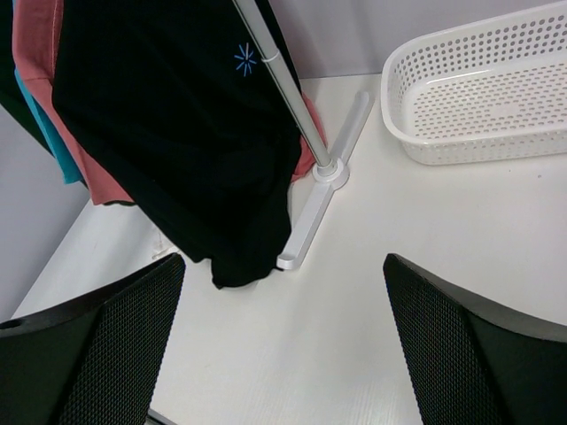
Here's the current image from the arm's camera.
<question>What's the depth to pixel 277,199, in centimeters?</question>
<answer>around 58.4 centimeters</answer>
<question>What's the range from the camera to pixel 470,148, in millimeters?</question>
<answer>around 481 millimeters</answer>
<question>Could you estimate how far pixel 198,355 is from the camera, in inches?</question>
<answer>around 20.9 inches</answer>
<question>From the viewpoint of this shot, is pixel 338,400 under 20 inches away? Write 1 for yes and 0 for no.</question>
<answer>1</answer>
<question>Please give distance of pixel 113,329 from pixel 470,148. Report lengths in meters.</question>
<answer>around 0.507 meters</answer>
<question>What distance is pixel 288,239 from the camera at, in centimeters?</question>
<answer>around 55.5 centimeters</answer>
